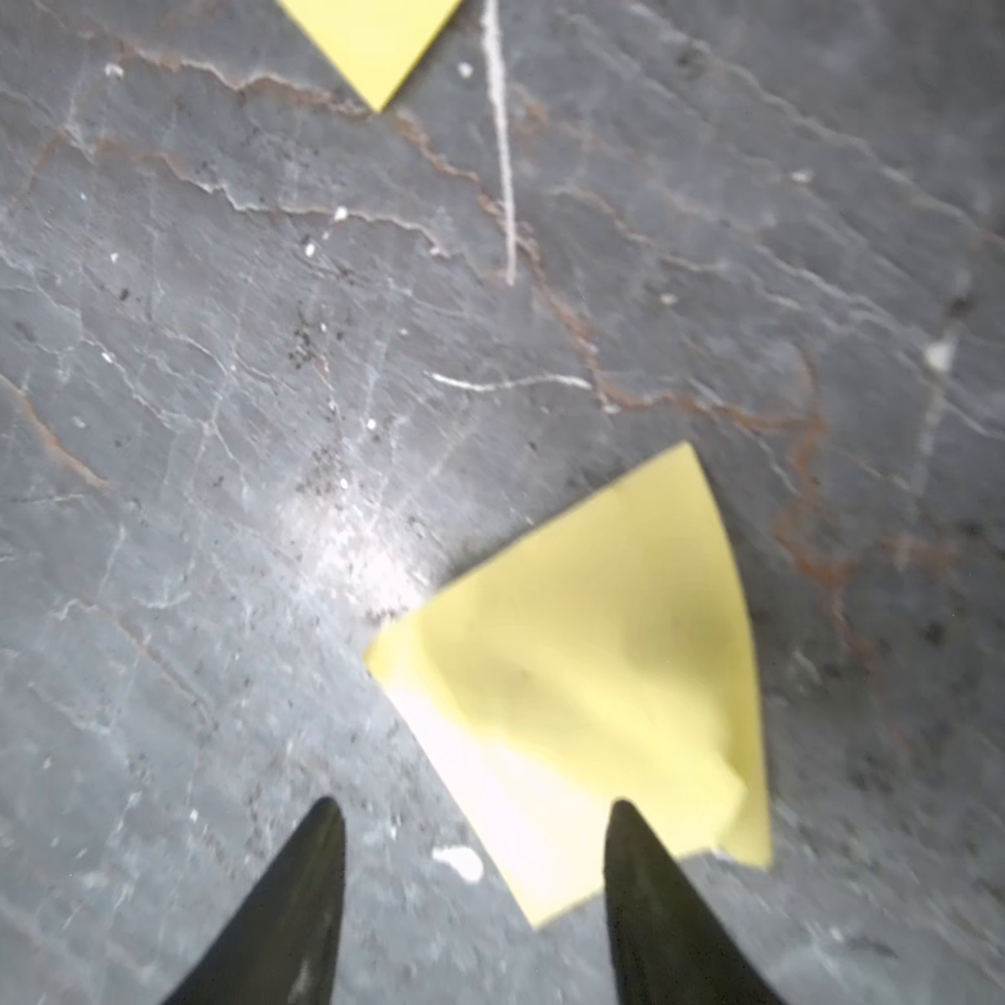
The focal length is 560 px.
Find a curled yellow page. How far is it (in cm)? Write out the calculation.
Position in the image: (569, 678)
Opposite edges: (519, 540), (706, 849)
Apparent span = √((706 - 519)² + (849 - 540)²) = 361 px
Actual span ≈ 7.4 cm
Distance = focal length × actual span / apparent span = 560 × 7.4 / 361 = 11.5 cm
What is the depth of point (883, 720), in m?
0.109
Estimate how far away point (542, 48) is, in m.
0.102
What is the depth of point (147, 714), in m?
0.155
